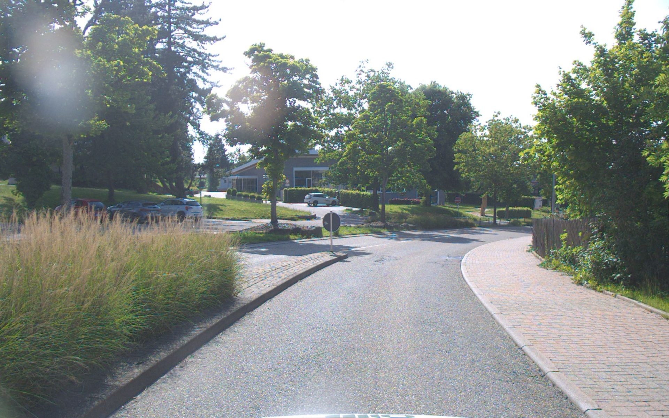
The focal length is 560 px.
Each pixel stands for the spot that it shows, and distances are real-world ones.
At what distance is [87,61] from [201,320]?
32.4ft

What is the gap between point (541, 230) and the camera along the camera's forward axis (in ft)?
62.4

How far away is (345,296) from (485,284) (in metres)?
3.40

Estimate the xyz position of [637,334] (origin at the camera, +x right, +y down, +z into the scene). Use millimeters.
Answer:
(3506, 1452, 6626)

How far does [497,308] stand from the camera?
28.2ft

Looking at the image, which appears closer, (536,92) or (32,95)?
(536,92)

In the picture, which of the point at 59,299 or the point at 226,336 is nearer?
the point at 59,299

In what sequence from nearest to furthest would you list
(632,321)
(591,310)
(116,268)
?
(116,268) < (632,321) < (591,310)

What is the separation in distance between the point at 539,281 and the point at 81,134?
39.0 feet

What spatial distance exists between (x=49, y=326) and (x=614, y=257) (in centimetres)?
910

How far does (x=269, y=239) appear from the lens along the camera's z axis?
24.5m

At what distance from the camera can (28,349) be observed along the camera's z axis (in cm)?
334

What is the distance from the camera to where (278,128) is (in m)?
28.1

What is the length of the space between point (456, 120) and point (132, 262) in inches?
2841

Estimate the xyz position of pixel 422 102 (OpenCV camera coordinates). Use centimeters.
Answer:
(936, -1111, 6348)

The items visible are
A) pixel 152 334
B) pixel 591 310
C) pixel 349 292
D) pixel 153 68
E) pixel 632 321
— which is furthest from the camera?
pixel 153 68

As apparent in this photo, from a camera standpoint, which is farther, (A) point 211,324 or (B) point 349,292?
(B) point 349,292

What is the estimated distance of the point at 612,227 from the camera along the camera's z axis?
1029 centimetres

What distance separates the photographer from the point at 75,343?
12.6 ft

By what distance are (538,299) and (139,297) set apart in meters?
6.92

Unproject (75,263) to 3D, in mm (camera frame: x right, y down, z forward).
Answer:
(-2005, 419, 4269)

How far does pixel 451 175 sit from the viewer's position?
73636mm

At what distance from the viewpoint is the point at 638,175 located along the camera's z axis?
9784 mm
